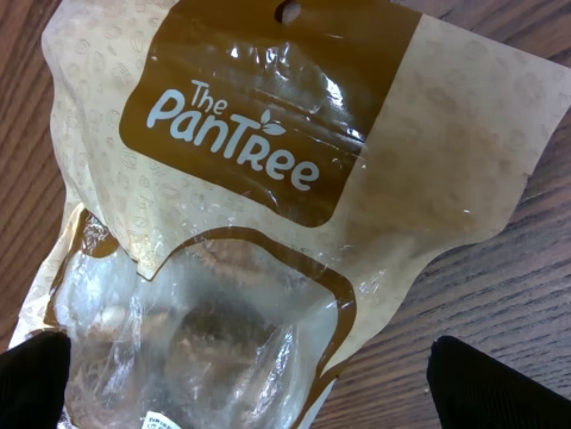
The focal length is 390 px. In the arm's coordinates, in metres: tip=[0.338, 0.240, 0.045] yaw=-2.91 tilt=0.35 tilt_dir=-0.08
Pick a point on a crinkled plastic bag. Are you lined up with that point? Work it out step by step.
Crinkled plastic bag: pixel (300, 142)
Spot straight below the gripper: (283, 294)
Offset right in the picture ≈ 0.003 m
Offset up in the picture ≈ 0.048 m
Picture right, in the arm's axes = (cos(yaw), sin(yaw)) = (cos(-2.91), sin(-2.91)) = (-0.973, -0.230)
Picture up, in the arm's axes = (-sin(yaw), cos(yaw)) = (0.230, -0.973)
Move = offset right × picture right + offset up × picture up = 0.003 × (-0.973, -0.230) + 0.048 × (0.230, -0.973) = (0.008, -0.047) m
New position = tip + move = (0.338, 0.240) + (0.008, -0.047) = (0.346, 0.193) m
Distance to move = √(0.008² + (-0.047)²) = 0.048 m
Lined up (within 0.02 m)? 0.048 ≥ 0.02, so no
